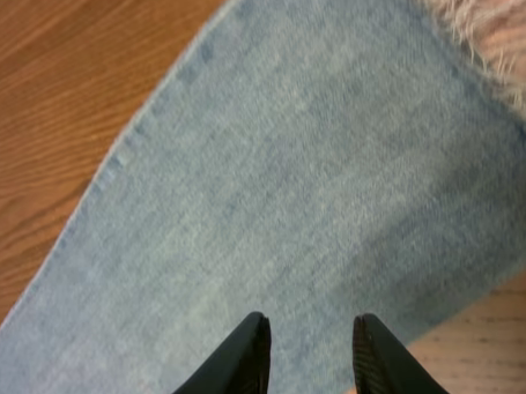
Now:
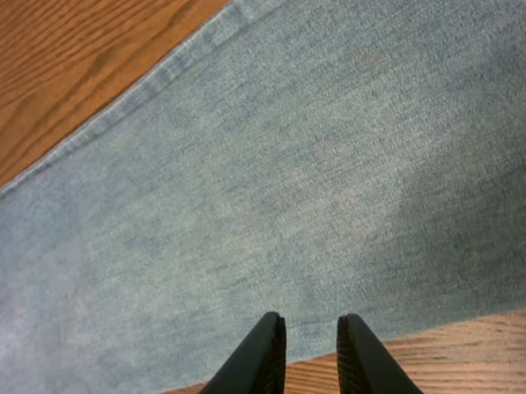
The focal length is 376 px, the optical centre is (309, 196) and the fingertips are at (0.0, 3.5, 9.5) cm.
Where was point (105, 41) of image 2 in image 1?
[92, 169]
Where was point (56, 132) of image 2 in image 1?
[39, 235]
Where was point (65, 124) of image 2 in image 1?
[48, 231]
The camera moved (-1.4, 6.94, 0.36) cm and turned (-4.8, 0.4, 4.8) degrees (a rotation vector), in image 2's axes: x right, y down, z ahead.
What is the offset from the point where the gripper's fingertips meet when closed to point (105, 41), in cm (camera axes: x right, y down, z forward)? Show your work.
Match in image 1: (92, 169)
Lens distortion: small
Without the rotation = (92, 169) rotated by (4.8, -0.4, -4.8) degrees = (84, 156)
Parallax in y = 156 − 41 = 115 px
Pixels from centre = 156 − 196 = -40 px
Depth = (focal length × move down − pixels from centre × move ahead) ÷ parallax = (376 × 6.94 − (-40) × 0.36) ÷ 115 = (2609.44 − (-14.4)) ÷ 115 = 2623.84 ÷ 115 = 22.8 cm
Right of the camera ≈ -12.5 cm
Down from the camera ≈ -9.5 cm
Offset = (right, down, depth) − fingertips = (-12.5, -9.5, 22.8) − (0.0, 3.5, 9.5) = (-12.5, -13.0, 13.3) cm
Is that point where the fingertips would close? no
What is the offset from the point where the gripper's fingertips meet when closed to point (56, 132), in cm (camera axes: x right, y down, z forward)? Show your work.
Match in image 1: (39, 235)
Lens distortion: small
Without the rotation = (39, 235) rotated by (4.8, -0.4, -4.8) degrees = (40, 226)
Parallax in y = 226 − 132 = 94 px
Pixels from centre = 226 − 196 = 30 px
Depth = (focal length × move down − pixels from centre × move ahead) ÷ parallax = (376 × 6.94 − 30 × 0.36) ÷ 94 = (2609.44 − 10.8) ÷ 94 = 2598.64 ÷ 94 = 27.6 cm
Right of the camera ≈ -18.8 cm
Down from the camera ≈ -4.8 cm
Offset = (right, down, depth) − fingertips = (-18.8, -4.8, 27.6) − (0.0, 3.5, 9.5) = (-18.8, -8.3, 18.1) cm
Is that point where the fingertips would close? no
